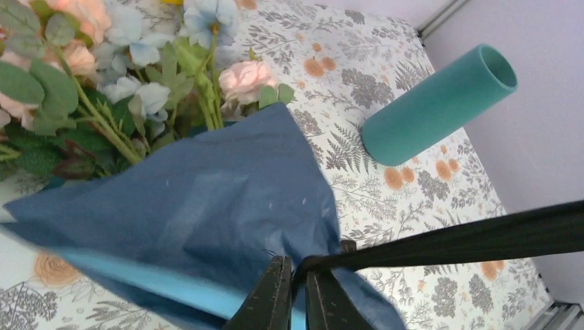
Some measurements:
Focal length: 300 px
whats the distance to the teal vase seen at (459, 92) from the gripper fingers
Tell me briefly. Answer: Close to 365 mm.
